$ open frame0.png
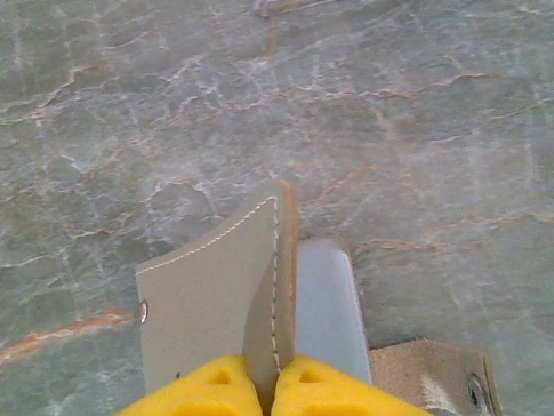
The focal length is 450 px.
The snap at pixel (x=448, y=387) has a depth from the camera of 141 mm.
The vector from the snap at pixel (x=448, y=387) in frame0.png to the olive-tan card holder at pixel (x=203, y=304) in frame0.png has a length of 83 mm.
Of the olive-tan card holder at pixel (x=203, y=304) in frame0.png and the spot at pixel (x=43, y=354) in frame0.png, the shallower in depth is the olive-tan card holder at pixel (x=203, y=304) in frame0.png.
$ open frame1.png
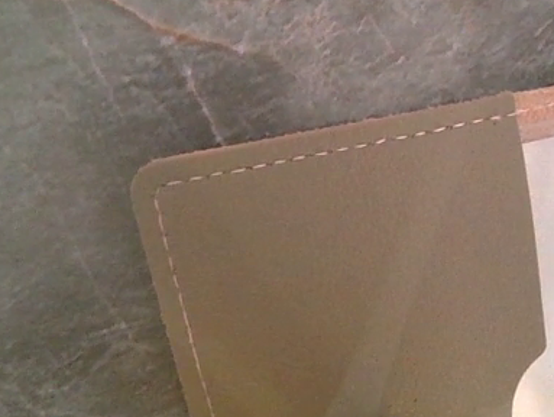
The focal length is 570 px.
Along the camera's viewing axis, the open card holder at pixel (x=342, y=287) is 88 mm out.
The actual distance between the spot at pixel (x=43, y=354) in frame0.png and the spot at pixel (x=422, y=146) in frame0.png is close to 155 mm.
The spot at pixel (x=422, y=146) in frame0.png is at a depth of 156 mm.
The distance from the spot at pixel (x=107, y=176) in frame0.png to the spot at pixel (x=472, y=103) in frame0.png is 135 mm.
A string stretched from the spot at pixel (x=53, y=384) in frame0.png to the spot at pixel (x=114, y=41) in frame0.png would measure 131 mm.
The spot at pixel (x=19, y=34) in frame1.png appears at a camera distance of 81 mm.
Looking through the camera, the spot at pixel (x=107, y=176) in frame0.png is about 167 mm away.
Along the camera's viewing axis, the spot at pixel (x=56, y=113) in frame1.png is 83 mm out.
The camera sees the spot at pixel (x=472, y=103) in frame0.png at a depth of 156 mm.
